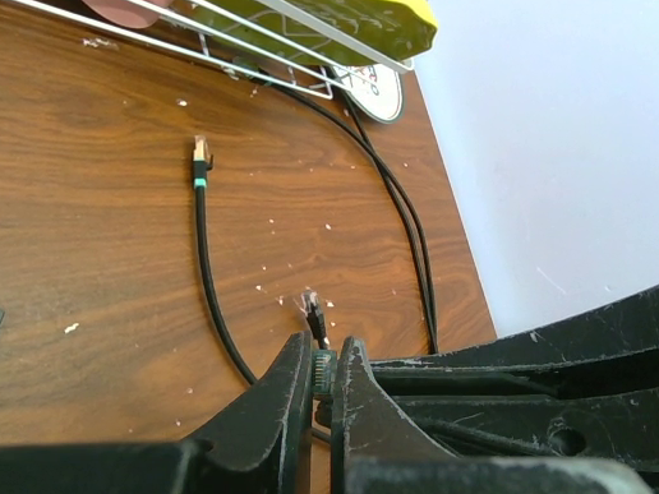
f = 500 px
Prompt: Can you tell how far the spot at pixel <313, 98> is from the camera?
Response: 56.2cm

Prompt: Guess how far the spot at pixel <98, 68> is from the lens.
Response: 35.5cm

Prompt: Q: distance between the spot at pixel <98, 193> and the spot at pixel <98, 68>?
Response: 9.5cm

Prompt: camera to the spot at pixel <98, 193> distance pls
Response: 32.5cm

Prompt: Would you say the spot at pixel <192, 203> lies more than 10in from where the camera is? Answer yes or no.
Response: Yes

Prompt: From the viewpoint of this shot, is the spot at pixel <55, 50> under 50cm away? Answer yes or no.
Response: Yes

